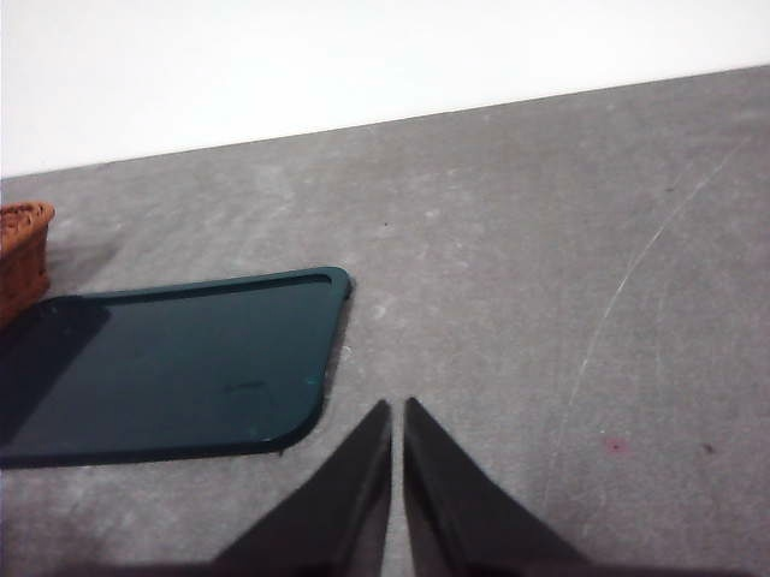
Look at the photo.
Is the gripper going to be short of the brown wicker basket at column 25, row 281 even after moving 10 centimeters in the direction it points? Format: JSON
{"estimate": true}
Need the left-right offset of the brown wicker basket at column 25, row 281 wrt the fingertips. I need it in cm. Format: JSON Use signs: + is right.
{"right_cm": -30.0}
